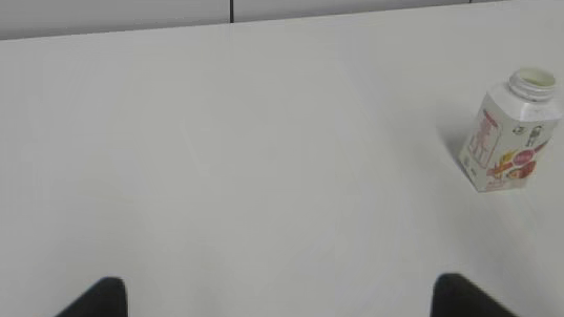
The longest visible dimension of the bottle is 4.9 inches.
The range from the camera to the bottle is 18.0 inches.
